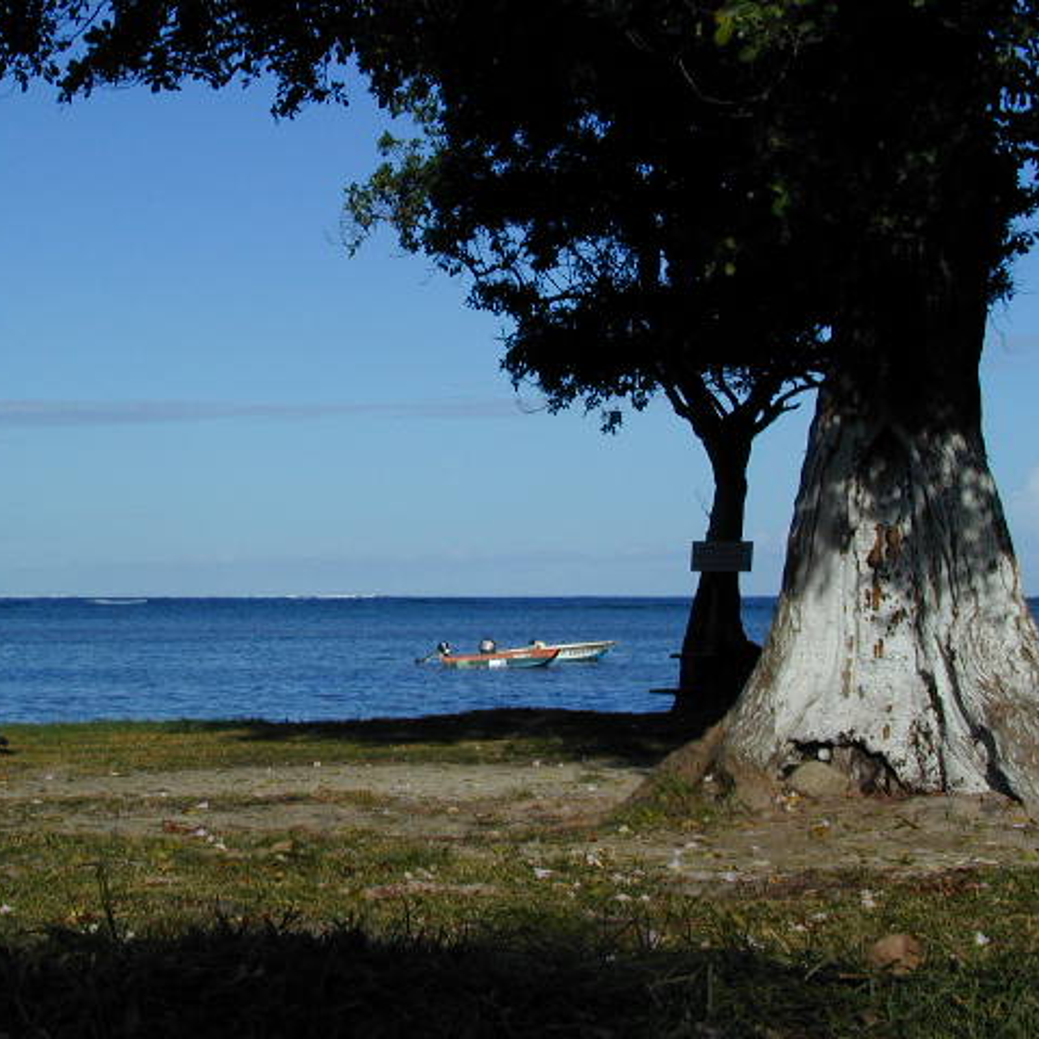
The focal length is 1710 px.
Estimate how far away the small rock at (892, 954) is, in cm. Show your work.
Opposite edges: (867, 954), (923, 954)
Actual size ~ 21.0 cm
Apparent size = 923 - 867 = 56 px
Distance = focal length * actual size / apparent size = 1710 * 21.0 / 56 = 641.2 cm
